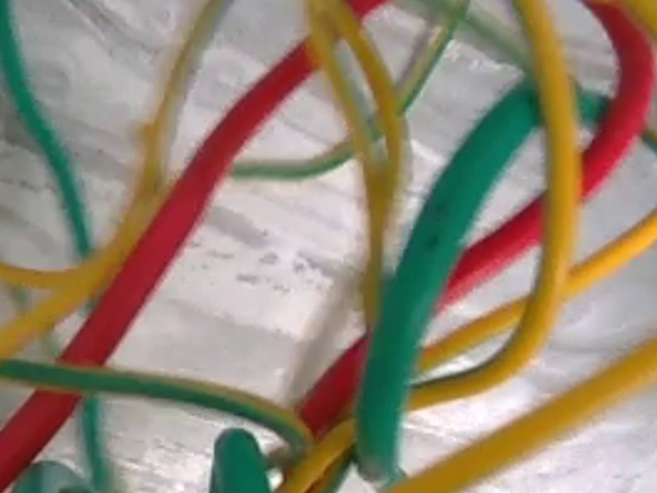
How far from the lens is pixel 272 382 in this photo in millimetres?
141

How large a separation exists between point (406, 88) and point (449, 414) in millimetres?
53

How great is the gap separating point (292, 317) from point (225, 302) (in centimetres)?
1.1

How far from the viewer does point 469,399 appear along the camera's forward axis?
162 mm

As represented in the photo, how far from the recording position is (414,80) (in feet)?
0.477

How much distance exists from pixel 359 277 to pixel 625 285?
5.7cm

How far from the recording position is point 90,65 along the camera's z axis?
0.385 feet

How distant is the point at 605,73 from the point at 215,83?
0.070 meters

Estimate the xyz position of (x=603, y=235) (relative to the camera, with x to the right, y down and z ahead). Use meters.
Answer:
(0.045, -0.002, 0.174)

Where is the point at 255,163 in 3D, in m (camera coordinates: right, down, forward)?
(-0.010, -0.011, 0.133)

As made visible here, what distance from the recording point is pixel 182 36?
0.124 m

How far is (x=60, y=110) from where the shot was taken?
11.6 centimetres

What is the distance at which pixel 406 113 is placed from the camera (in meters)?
0.146

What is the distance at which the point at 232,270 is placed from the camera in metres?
0.134

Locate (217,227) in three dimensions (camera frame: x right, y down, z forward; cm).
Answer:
(-1.5, -0.2, 13.1)

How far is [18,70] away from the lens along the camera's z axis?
0.112 m
